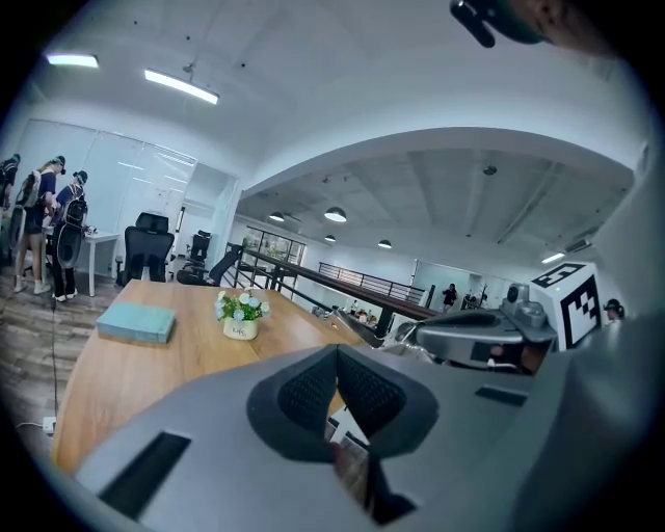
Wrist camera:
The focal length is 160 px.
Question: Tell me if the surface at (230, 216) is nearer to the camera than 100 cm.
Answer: no

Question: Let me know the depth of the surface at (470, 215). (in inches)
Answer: Estimated at 118.3 in.

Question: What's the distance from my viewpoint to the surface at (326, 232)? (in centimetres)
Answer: Its depth is about 605.0 cm.

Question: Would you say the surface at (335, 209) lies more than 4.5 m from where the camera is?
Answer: no

